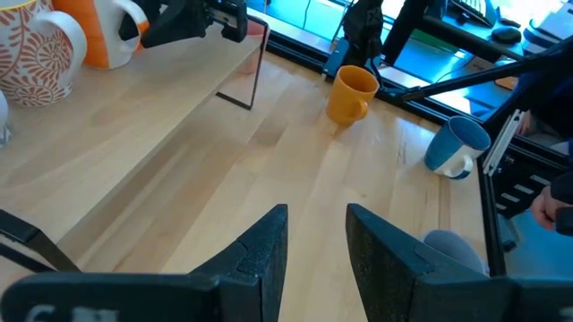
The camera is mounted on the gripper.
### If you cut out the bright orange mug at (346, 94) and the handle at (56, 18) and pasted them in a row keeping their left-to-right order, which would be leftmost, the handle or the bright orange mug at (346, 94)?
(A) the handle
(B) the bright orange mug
(A) the handle

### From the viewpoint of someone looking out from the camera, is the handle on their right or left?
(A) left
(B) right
(A) left

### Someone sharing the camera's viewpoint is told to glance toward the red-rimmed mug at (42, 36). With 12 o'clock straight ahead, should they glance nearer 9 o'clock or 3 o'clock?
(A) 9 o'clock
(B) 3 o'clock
(A) 9 o'clock

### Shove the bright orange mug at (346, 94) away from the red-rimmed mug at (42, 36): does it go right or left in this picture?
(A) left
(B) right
(B) right

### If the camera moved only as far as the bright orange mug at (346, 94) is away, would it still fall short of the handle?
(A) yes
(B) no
(B) no

